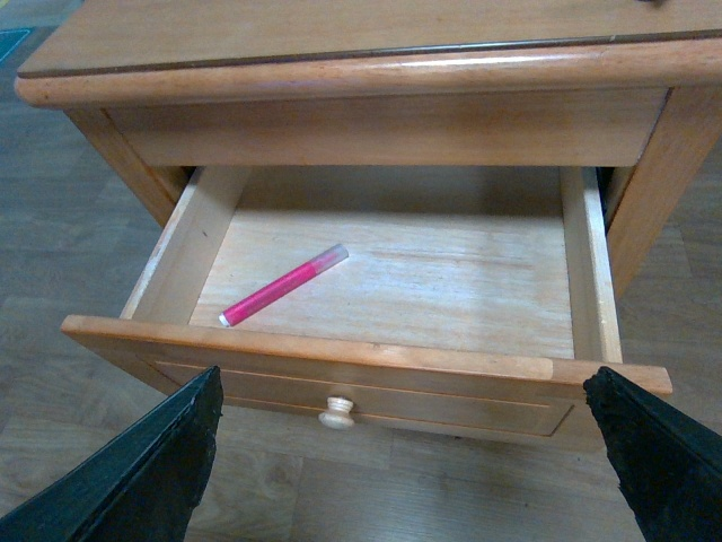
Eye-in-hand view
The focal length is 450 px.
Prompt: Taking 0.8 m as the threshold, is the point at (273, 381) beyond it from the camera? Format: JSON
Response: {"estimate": false}

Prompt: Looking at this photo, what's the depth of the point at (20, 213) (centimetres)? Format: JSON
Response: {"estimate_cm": 101.5}

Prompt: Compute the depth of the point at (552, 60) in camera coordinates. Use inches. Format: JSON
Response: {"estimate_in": 9.1}

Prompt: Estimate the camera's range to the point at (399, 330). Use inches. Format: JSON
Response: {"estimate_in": 14.8}

